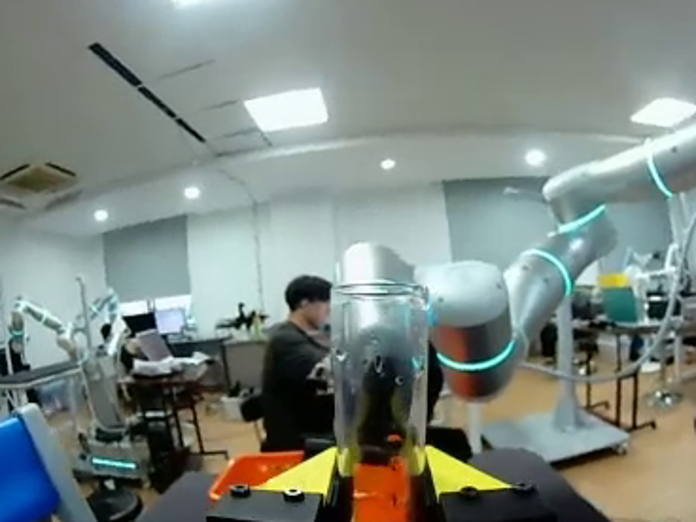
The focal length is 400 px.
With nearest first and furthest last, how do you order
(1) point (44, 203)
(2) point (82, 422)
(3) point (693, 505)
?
(3) point (693, 505) → (2) point (82, 422) → (1) point (44, 203)

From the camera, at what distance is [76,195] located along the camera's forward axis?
380.5cm

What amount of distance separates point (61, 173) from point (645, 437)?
5.346 metres

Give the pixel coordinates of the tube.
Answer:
(381, 454)

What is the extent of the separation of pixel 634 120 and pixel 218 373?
234.13 inches

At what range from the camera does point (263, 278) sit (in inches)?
208.85

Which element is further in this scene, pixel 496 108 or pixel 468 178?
pixel 468 178

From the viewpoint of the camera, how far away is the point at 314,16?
6.541 ft

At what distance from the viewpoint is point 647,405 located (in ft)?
7.617

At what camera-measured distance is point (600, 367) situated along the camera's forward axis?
3687 millimetres

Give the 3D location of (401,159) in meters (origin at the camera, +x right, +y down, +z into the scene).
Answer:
(0.601, -1.163, 4.473)

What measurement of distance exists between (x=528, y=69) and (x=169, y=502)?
3.278 m

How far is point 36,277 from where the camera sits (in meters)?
4.191

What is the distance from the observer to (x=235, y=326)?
441.5cm

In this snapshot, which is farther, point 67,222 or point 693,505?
point 67,222

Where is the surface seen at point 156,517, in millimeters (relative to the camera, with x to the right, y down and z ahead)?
(-324, 404, 502)

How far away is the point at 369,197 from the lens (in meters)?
5.419

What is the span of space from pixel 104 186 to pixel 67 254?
1.905 meters
